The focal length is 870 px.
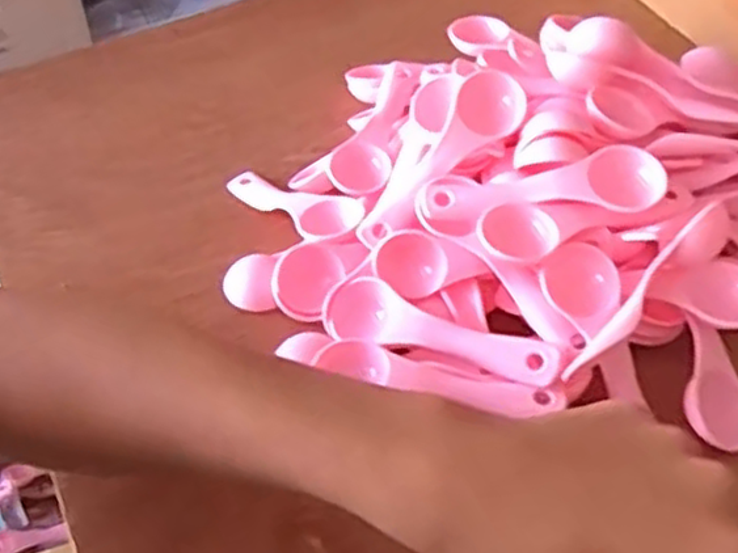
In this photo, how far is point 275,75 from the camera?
614mm

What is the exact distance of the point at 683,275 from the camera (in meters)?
0.432

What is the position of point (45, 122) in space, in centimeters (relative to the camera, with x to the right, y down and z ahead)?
(-22.9, -10.9, 59.2)

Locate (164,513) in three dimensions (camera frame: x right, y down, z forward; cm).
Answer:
(-9.5, 10.8, 40.4)

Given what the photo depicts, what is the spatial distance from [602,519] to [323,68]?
1.318 ft

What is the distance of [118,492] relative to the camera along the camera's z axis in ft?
1.347

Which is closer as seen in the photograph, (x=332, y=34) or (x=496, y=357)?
(x=496, y=357)

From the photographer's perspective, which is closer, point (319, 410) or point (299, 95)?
point (319, 410)

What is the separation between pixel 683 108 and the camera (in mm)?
495

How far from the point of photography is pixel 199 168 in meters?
0.556

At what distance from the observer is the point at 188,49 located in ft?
2.071

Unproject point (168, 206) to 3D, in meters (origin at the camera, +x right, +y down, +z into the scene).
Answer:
(-0.127, -0.044, 0.538)

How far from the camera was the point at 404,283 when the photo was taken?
0.449 meters

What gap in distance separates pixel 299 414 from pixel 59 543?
2.562 ft

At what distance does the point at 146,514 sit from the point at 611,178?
0.273 meters

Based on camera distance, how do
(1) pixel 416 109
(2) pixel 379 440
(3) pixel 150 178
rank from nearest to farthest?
(2) pixel 379 440
(1) pixel 416 109
(3) pixel 150 178

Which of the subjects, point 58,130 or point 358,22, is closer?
point 58,130

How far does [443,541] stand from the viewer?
298 millimetres

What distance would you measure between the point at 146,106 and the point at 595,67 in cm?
30.3

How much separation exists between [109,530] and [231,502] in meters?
0.057

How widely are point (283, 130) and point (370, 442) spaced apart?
12.56 inches

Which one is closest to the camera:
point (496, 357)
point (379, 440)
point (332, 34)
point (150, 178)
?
point (379, 440)

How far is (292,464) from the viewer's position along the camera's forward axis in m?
0.310
